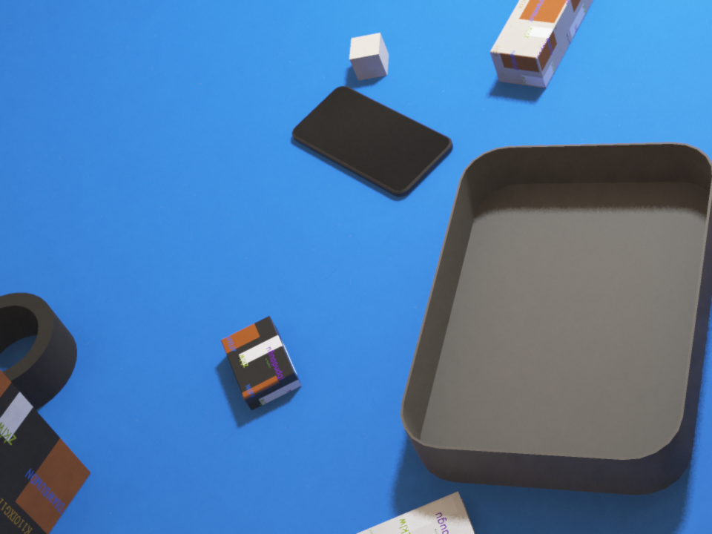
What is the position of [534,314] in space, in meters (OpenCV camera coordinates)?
(0.148, 0.039, 1.190)

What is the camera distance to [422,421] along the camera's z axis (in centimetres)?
115.5

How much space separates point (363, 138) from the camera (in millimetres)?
1373

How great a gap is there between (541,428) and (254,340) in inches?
10.67

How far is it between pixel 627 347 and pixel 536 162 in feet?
0.66

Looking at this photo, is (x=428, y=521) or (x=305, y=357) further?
(x=305, y=357)

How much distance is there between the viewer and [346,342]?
1237mm

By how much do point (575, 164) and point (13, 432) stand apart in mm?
523

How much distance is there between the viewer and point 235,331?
1284 mm

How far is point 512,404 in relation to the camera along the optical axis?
3.748ft

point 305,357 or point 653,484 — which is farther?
point 305,357

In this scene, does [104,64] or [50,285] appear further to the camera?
[104,64]

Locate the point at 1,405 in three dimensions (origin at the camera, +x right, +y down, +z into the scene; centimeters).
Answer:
(-27.8, 10.9, 112.5)

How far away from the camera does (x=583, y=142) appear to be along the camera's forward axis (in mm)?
1295

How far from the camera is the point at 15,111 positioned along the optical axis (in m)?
1.58

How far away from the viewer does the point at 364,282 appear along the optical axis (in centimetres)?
127.2

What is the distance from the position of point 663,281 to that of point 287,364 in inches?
12.61
